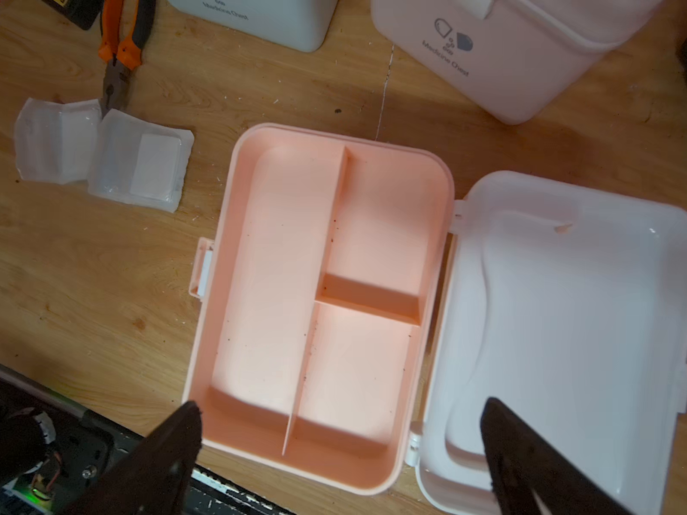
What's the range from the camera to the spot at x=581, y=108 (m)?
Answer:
Maybe 0.305 meters.
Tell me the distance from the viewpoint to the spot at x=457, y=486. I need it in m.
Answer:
I'd estimate 0.209 meters.
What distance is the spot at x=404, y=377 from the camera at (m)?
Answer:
Roughly 0.217 meters from the viewpoint.
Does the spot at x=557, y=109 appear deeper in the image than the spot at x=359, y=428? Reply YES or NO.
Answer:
YES
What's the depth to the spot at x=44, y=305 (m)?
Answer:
0.375 meters.
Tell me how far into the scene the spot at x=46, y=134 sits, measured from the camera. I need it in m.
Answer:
Somewhere near 0.363 meters.
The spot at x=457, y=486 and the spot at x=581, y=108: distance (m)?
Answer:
About 0.360 meters apart.
